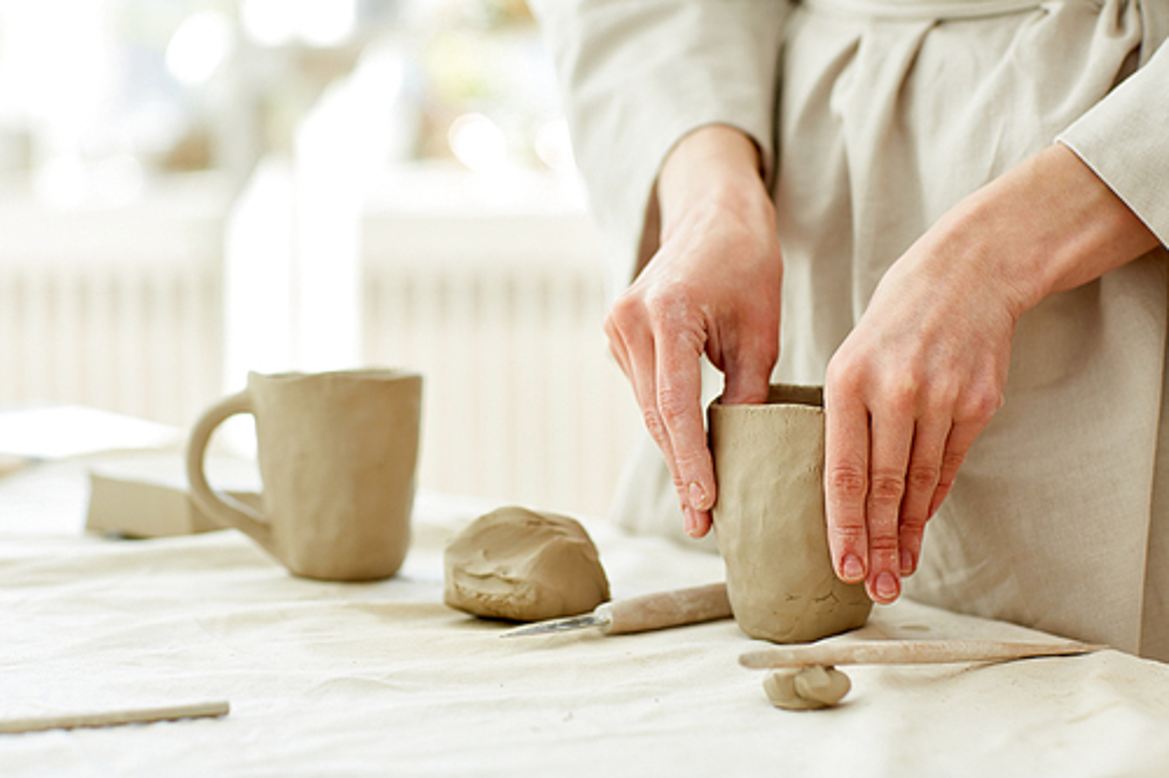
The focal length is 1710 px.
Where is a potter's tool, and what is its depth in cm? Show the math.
Position in the image: (908, 650)
Edges: (739, 660), (1104, 645)
Apparent size = sqrt((1104 - 739)^2 + (660 - 645)^2) = 365 px
Physical size: about 16.2 cm
Distance from the camera = focal length * physical size / apparent size = 1710 * 16.2 / 365 = 75.9 cm
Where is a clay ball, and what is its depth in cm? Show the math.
Position in the image: (524, 566)
Edges: (445, 564), (604, 571)
Apparent size = sqrt((604 - 445)^2 + (571 - 564)^2) = 159 px
Physical size: about 8.1 cm
Distance from the camera = focal length * physical size / apparent size = 1710 * 8.1 / 159 = 87.1 cm
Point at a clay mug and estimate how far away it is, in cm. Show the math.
Position in the image: (779, 519)
Edges: (758, 405), (800, 641)
Apparent size = sqrt((800 - 758)^2 + (641 - 405)^2) = 240 px
Physical size: about 11.3 cm
Distance from the camera = focal length * physical size / apparent size = 1710 * 11.3 / 240 = 80.5 cm
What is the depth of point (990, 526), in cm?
93.5
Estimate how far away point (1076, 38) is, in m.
0.951
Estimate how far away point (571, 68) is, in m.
1.137
